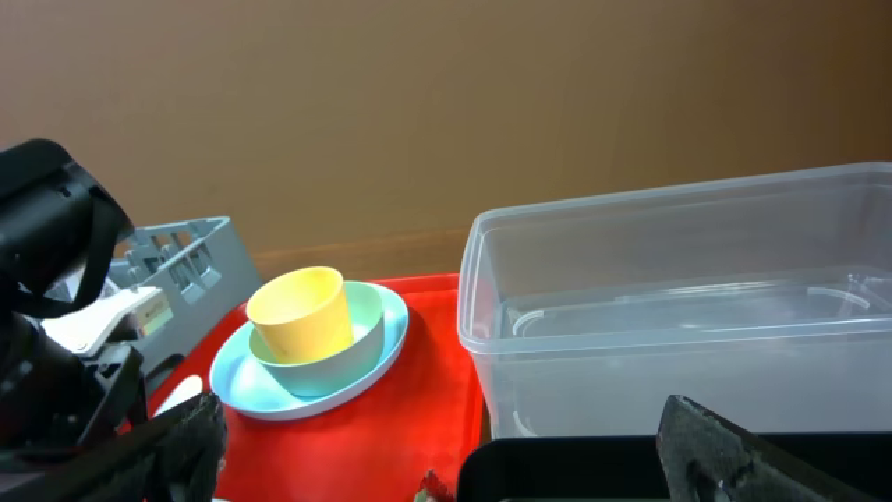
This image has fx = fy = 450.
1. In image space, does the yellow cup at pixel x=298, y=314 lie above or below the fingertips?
above
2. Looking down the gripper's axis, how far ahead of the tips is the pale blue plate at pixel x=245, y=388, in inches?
roughly 9.2in
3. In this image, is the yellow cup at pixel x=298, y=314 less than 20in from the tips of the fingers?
yes
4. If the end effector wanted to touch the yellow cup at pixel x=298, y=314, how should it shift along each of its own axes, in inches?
left: 4.4in, down: 4.6in and forward: 8.7in
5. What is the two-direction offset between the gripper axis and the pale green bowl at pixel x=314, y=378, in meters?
left: 0.099m and down: 0.163m
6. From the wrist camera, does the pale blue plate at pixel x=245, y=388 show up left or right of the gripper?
left
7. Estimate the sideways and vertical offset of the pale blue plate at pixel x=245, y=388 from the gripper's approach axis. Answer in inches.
left: 6.8in and down: 7.9in
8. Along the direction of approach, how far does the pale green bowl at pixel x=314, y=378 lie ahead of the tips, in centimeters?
roughly 20.2cm
